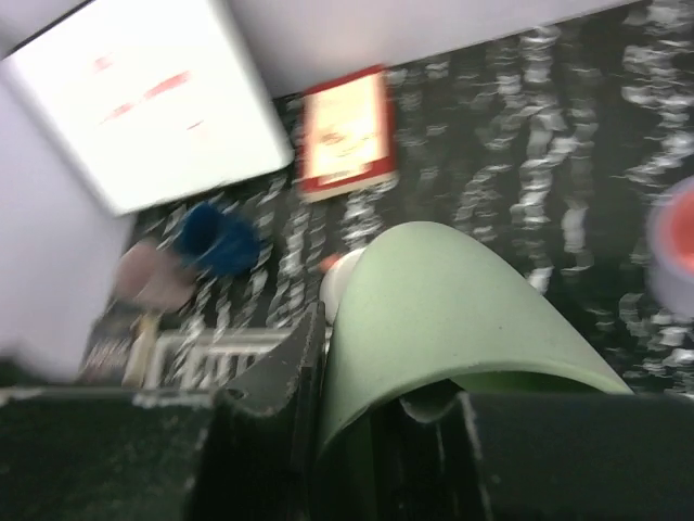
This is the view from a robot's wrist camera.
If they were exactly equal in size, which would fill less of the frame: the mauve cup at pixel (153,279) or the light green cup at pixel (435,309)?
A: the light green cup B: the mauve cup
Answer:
B: the mauve cup
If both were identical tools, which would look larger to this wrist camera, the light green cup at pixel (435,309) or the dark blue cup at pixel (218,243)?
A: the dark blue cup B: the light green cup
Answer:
B: the light green cup
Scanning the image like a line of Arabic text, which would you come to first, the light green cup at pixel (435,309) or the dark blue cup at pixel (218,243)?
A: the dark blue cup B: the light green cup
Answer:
B: the light green cup
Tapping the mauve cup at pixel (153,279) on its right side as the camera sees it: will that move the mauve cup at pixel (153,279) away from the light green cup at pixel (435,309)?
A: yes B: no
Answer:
A: yes
